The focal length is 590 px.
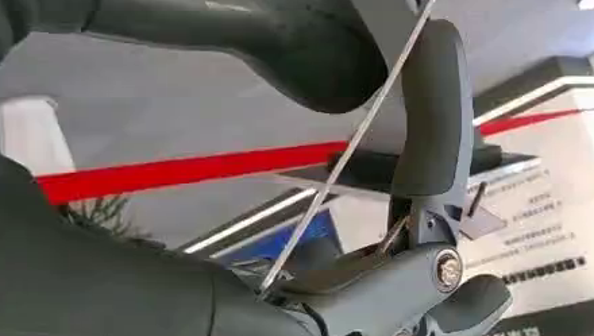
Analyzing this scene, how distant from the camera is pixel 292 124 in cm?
415.3

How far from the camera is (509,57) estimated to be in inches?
169.09

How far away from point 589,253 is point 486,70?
181.1cm

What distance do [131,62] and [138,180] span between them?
163.5 cm

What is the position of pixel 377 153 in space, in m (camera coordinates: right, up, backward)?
(0.158, 0.029, -1.125)

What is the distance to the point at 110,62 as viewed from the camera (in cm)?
252.1

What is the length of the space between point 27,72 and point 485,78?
352.4cm

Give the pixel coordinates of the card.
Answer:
(378, 93)

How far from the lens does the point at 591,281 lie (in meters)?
4.67

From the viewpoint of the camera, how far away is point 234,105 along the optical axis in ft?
11.37

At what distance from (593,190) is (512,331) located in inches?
55.75

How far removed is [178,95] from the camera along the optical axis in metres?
3.08

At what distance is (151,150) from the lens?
3771mm

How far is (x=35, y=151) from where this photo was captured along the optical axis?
8.343 feet

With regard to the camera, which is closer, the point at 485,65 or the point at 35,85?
the point at 35,85

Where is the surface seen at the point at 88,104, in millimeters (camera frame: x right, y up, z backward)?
(-944, 296, -2850)
